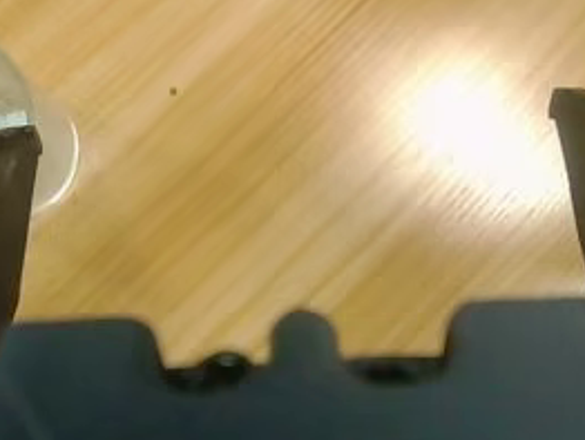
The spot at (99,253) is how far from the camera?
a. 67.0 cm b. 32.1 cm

b

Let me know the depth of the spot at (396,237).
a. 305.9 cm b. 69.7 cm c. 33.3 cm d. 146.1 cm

c

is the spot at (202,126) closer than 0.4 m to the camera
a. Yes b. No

a

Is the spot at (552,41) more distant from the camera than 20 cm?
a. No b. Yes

b

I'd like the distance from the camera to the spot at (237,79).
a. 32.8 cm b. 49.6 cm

a

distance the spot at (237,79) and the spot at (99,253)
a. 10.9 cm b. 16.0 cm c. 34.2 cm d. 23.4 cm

a

